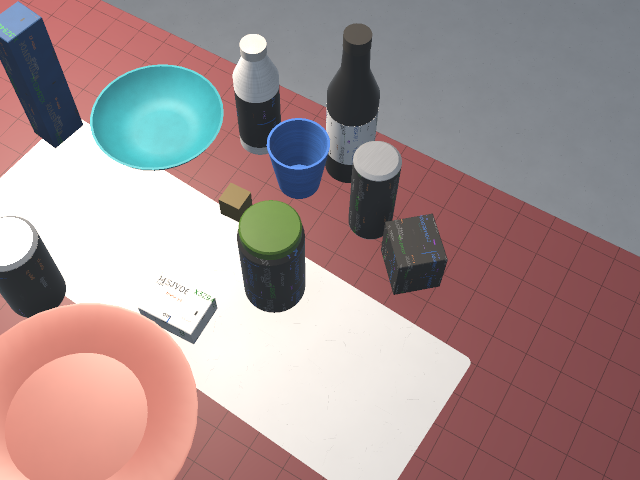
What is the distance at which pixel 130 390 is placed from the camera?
0.891 meters

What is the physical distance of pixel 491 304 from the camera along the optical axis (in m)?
0.952

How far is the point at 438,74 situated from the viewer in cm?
194.5

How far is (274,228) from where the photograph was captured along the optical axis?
2.745ft

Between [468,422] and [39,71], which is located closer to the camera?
[468,422]

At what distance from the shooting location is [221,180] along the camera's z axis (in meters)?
1.033

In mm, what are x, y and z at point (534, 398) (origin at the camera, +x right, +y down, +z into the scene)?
(233, 172, 896)

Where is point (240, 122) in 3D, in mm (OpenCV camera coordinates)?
(-98, -144, 1013)

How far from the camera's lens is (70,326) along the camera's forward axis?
91.9 cm

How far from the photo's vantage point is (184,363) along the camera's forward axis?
0.894m

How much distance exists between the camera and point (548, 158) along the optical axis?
5.996ft

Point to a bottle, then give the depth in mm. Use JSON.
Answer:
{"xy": [256, 94], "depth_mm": 950}

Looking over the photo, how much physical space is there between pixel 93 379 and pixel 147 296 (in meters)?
0.106

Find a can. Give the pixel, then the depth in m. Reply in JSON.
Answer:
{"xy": [27, 269], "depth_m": 0.849}

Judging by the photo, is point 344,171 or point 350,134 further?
point 344,171

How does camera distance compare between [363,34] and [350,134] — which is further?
[350,134]

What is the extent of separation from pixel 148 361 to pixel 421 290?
1.050 ft

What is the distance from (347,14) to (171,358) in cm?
134.9

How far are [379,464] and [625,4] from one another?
1621mm
